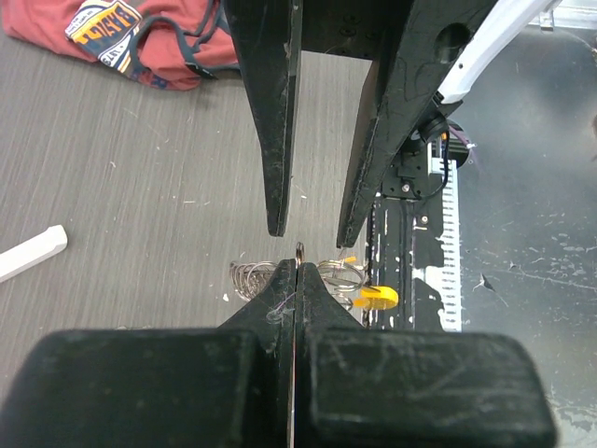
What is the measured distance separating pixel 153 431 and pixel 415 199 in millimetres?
552

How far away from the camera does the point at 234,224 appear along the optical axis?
1.757 ft

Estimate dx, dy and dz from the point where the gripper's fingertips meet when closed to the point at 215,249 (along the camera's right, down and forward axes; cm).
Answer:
(-11.8, 1.7, 37.5)

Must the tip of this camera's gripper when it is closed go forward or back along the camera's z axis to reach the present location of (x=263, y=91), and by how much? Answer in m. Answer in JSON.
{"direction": "back", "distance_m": 0.045}

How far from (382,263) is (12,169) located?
57.6cm

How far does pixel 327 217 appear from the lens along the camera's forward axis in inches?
21.31

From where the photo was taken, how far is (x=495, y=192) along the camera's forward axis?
556mm

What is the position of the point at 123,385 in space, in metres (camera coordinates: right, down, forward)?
(-0.016, 0.014, 0.032)

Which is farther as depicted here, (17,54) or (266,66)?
(17,54)

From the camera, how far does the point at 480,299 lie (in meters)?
0.511

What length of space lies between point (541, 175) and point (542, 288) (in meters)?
0.177

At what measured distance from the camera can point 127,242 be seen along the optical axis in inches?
20.67

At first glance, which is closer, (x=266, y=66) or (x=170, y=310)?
(x=266, y=66)

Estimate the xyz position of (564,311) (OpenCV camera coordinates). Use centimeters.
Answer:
(37.5, 12.0, 50.8)

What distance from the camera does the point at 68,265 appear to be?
1.686 ft

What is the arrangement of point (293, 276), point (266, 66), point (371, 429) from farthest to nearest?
1. point (293, 276)
2. point (266, 66)
3. point (371, 429)

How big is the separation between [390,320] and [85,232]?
1.488 ft

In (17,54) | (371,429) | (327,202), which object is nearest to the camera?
(371,429)

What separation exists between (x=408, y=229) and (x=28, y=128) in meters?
0.610

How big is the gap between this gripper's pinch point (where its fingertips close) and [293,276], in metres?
0.029

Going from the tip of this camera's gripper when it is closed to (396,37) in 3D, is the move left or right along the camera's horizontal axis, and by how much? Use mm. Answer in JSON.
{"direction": "right", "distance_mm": 28}

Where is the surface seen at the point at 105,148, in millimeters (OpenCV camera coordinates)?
(-300, -119, 564)

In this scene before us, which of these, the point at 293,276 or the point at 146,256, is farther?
the point at 146,256

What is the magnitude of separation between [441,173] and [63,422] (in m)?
0.588

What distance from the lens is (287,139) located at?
11.5 centimetres

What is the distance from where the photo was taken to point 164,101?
58.8 centimetres

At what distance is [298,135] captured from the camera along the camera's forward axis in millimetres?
577
